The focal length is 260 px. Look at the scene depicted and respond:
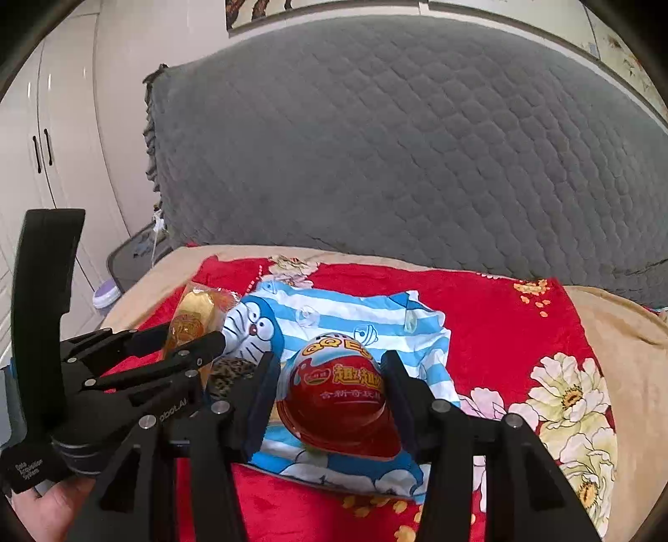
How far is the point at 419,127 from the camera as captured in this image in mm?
400

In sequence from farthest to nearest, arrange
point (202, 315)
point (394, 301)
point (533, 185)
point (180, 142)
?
point (180, 142)
point (533, 185)
point (394, 301)
point (202, 315)

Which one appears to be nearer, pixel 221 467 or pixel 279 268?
pixel 221 467

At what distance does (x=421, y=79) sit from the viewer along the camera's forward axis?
1.131 feet

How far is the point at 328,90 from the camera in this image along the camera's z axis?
1.325ft

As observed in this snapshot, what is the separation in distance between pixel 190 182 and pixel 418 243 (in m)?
0.616

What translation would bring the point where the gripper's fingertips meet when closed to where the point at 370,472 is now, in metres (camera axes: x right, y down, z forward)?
(0.037, 0.152, 0.087)

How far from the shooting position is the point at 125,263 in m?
0.777

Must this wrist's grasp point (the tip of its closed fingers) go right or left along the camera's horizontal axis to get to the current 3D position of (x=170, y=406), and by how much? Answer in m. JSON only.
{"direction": "left", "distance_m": 0.074}

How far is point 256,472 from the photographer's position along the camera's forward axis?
0.743 ft

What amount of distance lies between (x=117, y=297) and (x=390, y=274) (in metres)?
1.189

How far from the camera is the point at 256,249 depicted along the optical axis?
0.600m

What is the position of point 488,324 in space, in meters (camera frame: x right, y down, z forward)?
(0.240, 0.052, 0.343)

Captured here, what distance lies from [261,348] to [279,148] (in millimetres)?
419

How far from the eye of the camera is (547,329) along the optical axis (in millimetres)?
299

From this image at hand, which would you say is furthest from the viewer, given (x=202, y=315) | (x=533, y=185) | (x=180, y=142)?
(x=180, y=142)

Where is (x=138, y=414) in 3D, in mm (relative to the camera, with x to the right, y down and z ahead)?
(-78, 49, 71)

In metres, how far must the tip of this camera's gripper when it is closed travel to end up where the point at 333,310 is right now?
0.235

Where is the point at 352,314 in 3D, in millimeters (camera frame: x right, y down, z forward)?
(28, 32, 356)

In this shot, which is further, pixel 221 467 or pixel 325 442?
pixel 325 442

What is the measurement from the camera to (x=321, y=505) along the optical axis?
19.6 cm

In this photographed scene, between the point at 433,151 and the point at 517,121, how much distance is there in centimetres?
20.5

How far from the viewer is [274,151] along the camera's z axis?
0.499m

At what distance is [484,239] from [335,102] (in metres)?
0.422

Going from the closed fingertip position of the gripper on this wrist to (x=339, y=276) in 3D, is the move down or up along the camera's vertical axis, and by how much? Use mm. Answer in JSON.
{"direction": "up", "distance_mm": 64}

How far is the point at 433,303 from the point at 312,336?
0.204 m
